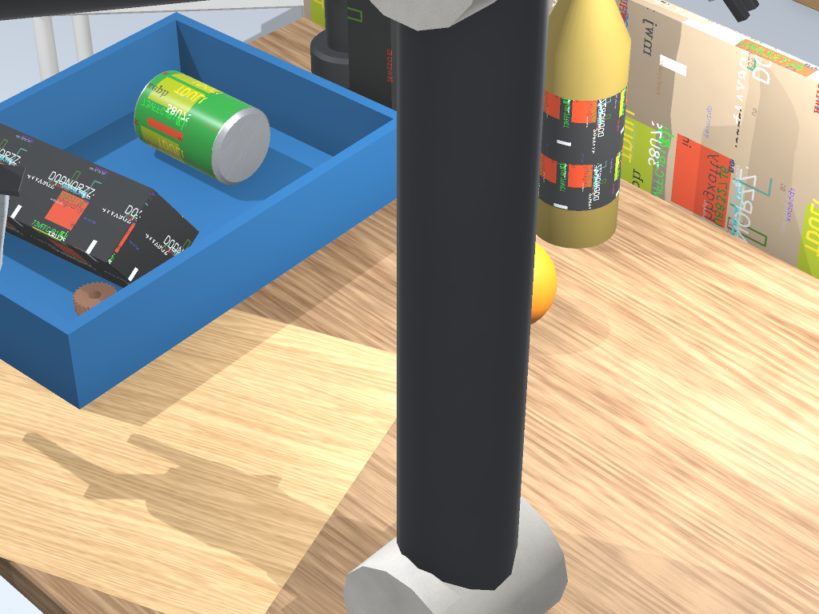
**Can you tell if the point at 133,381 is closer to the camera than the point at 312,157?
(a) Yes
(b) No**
a

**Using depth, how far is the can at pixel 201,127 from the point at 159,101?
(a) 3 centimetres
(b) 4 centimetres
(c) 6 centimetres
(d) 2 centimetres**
c

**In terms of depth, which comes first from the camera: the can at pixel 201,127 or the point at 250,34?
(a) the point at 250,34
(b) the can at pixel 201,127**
b

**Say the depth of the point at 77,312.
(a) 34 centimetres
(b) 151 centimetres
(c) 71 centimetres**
b

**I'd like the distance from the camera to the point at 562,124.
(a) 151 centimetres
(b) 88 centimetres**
a

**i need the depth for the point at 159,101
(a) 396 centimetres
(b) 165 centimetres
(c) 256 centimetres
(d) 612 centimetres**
b

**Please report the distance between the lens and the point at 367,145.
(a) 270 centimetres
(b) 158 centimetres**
b

